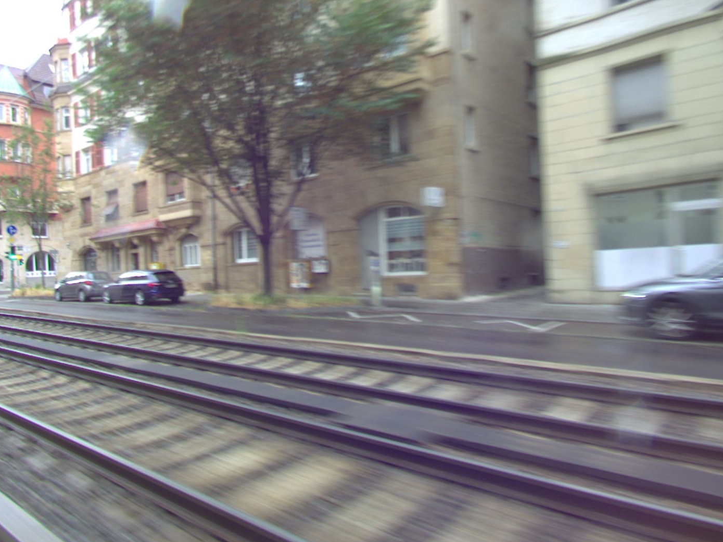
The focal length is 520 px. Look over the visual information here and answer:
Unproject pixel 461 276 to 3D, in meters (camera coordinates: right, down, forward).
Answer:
(3.29, 0.17, 17.49)

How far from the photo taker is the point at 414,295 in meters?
18.6

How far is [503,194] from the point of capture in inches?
811

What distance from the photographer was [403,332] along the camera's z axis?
1175 centimetres

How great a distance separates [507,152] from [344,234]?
7318mm

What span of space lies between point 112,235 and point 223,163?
1419 cm

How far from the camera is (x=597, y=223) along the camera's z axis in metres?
14.9

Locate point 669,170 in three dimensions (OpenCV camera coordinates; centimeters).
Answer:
(770, -246, 1366)

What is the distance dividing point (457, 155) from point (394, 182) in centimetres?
232

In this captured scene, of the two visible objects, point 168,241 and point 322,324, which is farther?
point 168,241

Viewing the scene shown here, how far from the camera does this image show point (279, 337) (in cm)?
1127

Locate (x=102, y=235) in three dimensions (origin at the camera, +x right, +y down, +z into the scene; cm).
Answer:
(-1596, -211, 3079)

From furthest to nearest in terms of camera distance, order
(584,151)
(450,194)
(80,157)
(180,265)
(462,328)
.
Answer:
(80,157) → (180,265) → (450,194) → (584,151) → (462,328)

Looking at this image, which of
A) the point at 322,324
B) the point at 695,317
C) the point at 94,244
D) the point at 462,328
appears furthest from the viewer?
the point at 94,244

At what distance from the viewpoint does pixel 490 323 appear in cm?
1274

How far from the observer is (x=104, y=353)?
963 centimetres

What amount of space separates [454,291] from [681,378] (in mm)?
8153

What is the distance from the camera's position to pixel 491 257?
19.4 m

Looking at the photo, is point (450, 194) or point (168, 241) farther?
point (168, 241)

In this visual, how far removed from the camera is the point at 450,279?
17284 millimetres

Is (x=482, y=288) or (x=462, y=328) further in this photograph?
(x=482, y=288)

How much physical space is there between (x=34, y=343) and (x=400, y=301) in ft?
36.2

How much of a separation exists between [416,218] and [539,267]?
823cm
